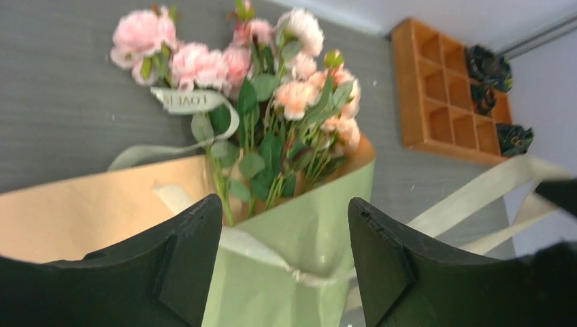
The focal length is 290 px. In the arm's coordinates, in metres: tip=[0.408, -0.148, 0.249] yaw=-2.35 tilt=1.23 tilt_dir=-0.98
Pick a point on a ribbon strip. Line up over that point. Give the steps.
Ribbon strip: pixel (237, 242)
Spot straight below the gripper: (188, 231)
Gap right in the picture ≈ 0.044 m
Gap up in the picture ≈ -0.012 m
Picture right, in the arm's axes = (cos(yaw), sin(yaw)) = (cos(-2.35), sin(-2.35)) = (-0.703, -0.711)
Picture up, in the arm's axes = (-sin(yaw), cos(yaw)) = (0.711, -0.703)
Move = gap right × picture right + gap up × picture up = 0.044 × (-0.703, -0.711) + (-0.012) × (0.711, -0.703) = (-0.039, -0.023) m
Target = tip + move = (0.408, -0.148) + (-0.039, -0.023) = (0.369, -0.171) m
Length of the move = √((-0.039)² + (-0.023)²) = 0.045 m
Lined up before the move (within 0.02 m)? 0.045 ≥ 0.02, so no
